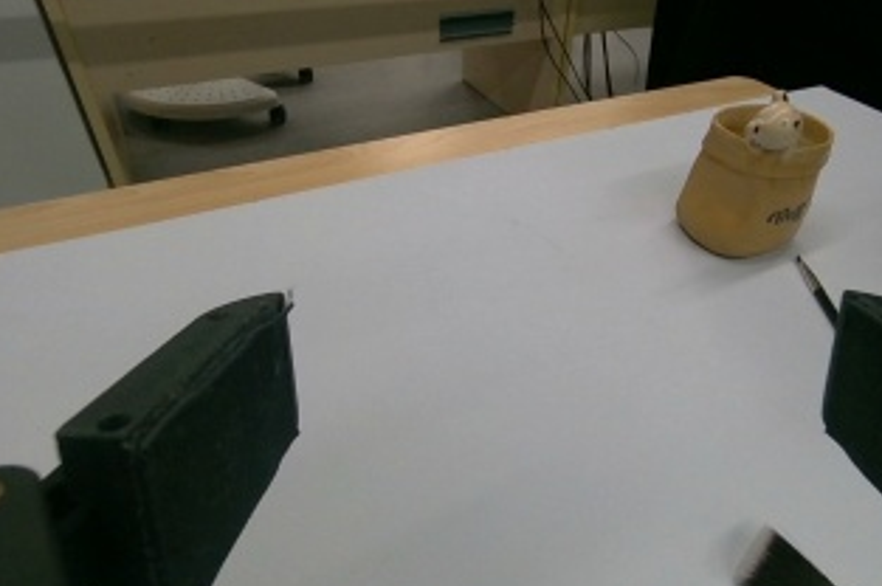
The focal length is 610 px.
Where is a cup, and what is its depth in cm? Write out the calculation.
Pixel: (750, 184)
Edges: (722, 254), (787, 98)
Size in the image = sqrt((787 - 722)^2 + (254 - 98)^2) = 169 px
Physical size: about 10.0 cm
Distance from the camera = focal length * physical size / size in the image = 610 * 10.0 / 169 = 36.1 cm
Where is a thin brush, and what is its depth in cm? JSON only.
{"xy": [812, 285], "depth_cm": 38.0}
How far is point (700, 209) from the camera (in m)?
0.396
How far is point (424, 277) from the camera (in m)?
0.368
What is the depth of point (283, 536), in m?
0.236
